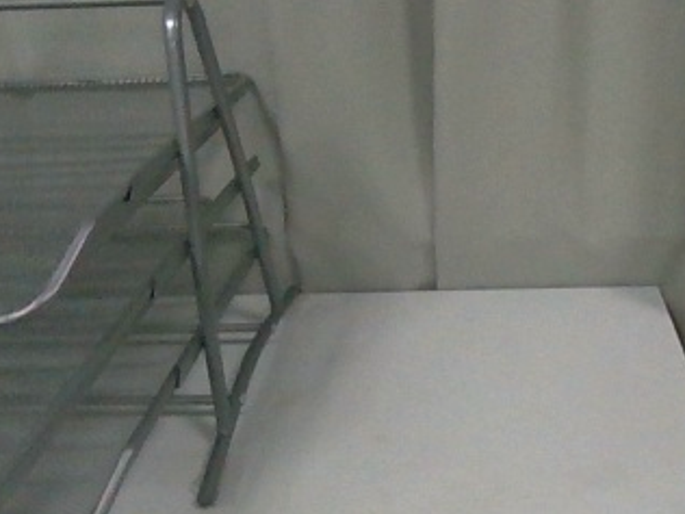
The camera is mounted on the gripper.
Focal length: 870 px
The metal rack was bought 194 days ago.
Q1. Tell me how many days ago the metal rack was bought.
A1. The metal rack was bought 194 days ago.

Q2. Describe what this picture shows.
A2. A grey metal wire rack with sloping tiers stands on the left of a plain white surface, with a pale grey-beige curtain-like backdrop behind it.

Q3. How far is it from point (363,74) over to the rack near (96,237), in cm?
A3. approx 29.8 centimetres

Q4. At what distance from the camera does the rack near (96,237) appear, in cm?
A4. 41.6 centimetres, roughly.

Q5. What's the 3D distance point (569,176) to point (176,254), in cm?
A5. They're about 32.0 centimetres apart.

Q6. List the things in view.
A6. A metal wire rack, a white surface and a pale curtain-like backdrop.

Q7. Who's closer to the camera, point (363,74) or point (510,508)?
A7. The closer one is point (510,508).

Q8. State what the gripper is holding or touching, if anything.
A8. No gripper is visible in the photo, and nothing is seen being held.

